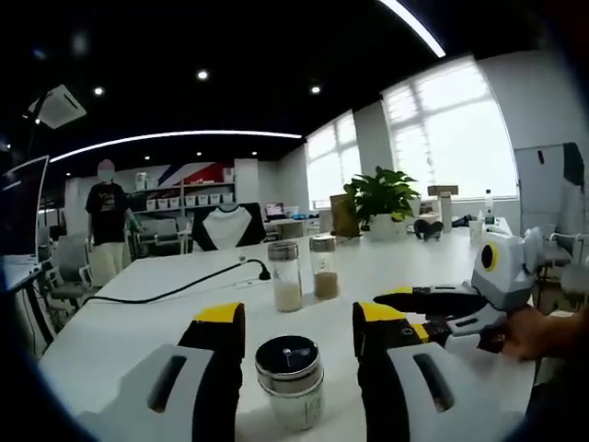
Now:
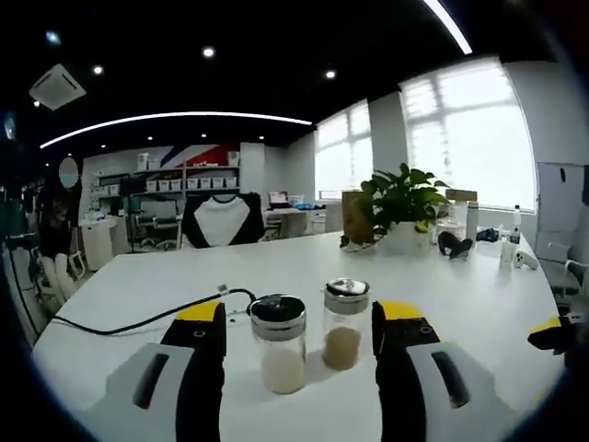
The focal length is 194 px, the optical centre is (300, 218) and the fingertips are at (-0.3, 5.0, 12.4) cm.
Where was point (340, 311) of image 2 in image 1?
[321, 250]
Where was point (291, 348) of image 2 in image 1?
[291, 280]
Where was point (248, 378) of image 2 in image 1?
[261, 309]
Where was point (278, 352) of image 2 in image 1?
[283, 283]
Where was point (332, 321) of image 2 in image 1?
[318, 267]
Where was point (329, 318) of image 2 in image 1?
[315, 263]
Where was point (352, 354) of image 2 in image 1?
[334, 286]
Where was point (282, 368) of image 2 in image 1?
[286, 292]
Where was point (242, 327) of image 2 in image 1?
[257, 286]
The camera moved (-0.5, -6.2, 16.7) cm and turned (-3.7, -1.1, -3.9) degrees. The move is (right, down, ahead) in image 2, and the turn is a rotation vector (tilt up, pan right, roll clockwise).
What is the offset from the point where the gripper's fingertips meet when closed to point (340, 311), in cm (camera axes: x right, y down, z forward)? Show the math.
Match in image 1: (321, 250)
Lens distortion: too large to triangulate
Depth ≈ 19.1 cm
Right of the camera ≈ 4.3 cm
Down from the camera ≈ 10.1 cm
Offset = (right, down, depth) - fingertips = (4.3, 10.1, 19.1) - (-0.3, 5.0, 12.4) = (4.6, 5.1, 6.7) cm
If I closed now, would that point be between the fingertips? no
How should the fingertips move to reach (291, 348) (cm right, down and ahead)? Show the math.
Match in image 1: (291, 280)
Lens distortion: too large to triangulate
Depth ≈ 15.3 cm
Right of the camera ≈ -0.9 cm
Down from the camera ≈ 12.2 cm
Offset = (right, down, depth) - fingertips = (-0.9, 12.2, 15.3) - (-0.3, 5.0, 12.4) = (-0.6, 7.2, 2.9) cm
If I closed now, would that point be between the fingertips? no
